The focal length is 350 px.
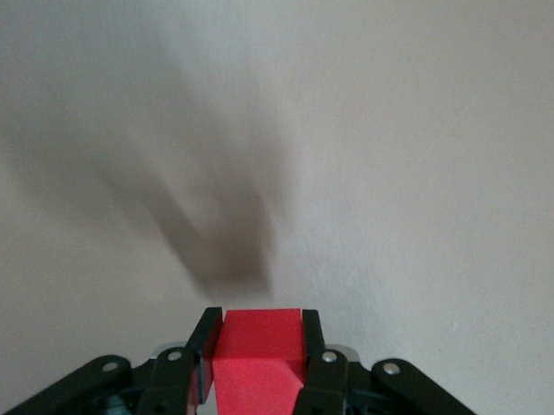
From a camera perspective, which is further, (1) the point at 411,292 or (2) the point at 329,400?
(1) the point at 411,292

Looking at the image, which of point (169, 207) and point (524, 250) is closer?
point (169, 207)

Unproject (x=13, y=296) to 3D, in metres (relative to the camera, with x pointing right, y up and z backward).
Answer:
(-0.148, -0.050, -0.198)

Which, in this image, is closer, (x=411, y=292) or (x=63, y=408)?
(x=63, y=408)

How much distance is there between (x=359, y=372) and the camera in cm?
11.5

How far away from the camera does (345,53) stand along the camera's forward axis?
183 mm

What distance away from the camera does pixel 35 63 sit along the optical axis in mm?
173

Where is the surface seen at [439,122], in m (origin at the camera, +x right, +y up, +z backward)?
(0.091, 0.048, -0.196)

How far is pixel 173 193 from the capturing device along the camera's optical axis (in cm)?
19.4

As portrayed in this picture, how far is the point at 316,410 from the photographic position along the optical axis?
84mm

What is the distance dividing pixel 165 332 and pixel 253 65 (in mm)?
163

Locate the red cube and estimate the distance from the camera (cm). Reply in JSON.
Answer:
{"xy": [256, 352], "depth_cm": 12.5}

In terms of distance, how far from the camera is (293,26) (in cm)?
17.8

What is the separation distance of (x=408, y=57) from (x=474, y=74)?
4.0cm

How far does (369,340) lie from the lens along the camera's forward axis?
228 millimetres

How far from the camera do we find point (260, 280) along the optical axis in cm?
21.1

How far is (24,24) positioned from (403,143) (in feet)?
0.653

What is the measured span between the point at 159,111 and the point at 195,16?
0.050m
